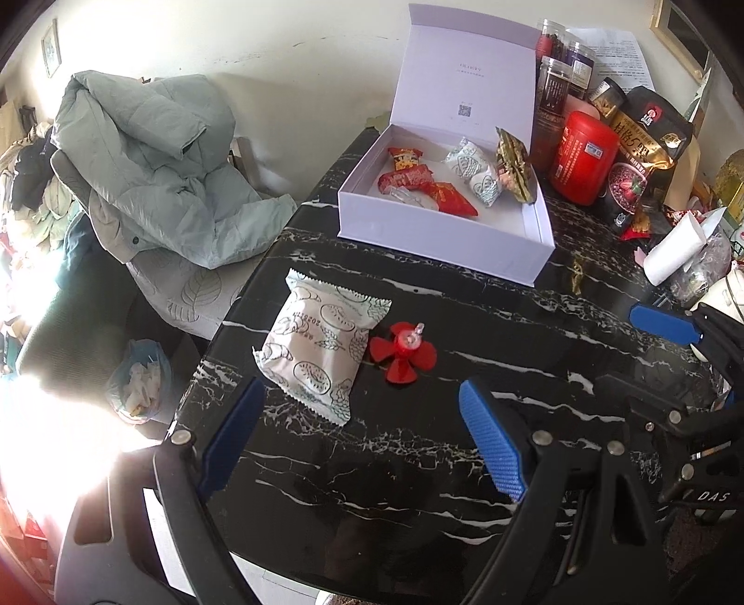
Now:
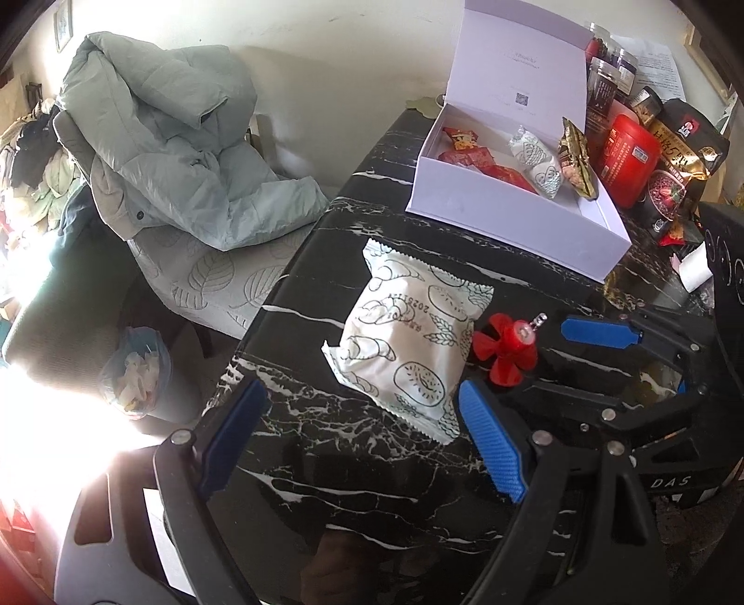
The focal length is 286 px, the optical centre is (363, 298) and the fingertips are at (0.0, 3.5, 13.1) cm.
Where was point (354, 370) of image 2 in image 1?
[269, 367]
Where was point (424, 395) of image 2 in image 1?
[314, 386]
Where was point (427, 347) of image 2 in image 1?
[317, 351]
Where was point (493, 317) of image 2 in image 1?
[395, 325]
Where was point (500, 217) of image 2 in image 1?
[417, 237]
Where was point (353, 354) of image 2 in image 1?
[267, 356]
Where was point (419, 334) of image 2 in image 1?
[311, 341]
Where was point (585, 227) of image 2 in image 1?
[501, 238]
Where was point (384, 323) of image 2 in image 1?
[288, 333]
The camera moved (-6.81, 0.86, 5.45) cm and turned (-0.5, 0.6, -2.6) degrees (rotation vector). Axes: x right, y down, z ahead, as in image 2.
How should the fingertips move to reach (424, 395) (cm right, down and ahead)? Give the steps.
In image 1: (314, 386)
Lens distortion: small
Corrected for the turn = (314, 386) rotated by (0.5, -0.6, 2.6) degrees = (307, 381)
Disparity in x = 307 - 424 = -117 px
Pixels from centre = 307 - 363 = -56 px
Depth = (focal length * move right - pixels from centre * move ahead) / disparity = (286 * (-6.81) - (-56) * 5.45) / (-117) = (-1947.66 - (-305.2)) / (-117) = -1642.46 / (-117) = 14.0 cm
Right of the camera: about 3.2 cm
Down from the camera: about 5.1 cm
From the fingertips = (right, down, depth) - fingertips = (3.2, 5.1, 14.0) - (0.0, 3.5, 13.1) = (3.2, 1.6, 0.9) cm
Would the fingertips close on that exact spot? maybe
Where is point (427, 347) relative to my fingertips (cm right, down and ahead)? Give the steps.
In image 1: (317, 351)
Lens distortion: small
Corrected for the turn = (317, 351) rotated by (0.5, -0.6, 2.6) degrees = (312, 346)
Disparity in x = 312 - 427 = -115 px
Pixels from centre = 312 - 363 = -51 px
Depth = (focal length * move right - pixels from centre * move ahead) / disparity = (286 * (-6.81) - (-51) * 5.45) / (-115) = (-1947.66 - (-277.95)) / (-115) = -1669.71 / (-115) = 14.5 cm
Right of the camera = (x - centre x) * depth / focal length = (427 - 363) * 14.5 / 286 = 3.2 cm
Down from the camera = (y - centre y) * depth / focal length = (347 - 298) * 14.5 / 286 = 2.5 cm
From the fingertips = (right, down, depth) - fingertips = (3.2, 2.5, 14.5) - (0.0, 3.5, 13.1) = (3.2, -1.0, 1.4) cm
Would the fingertips close on that exact spot? no
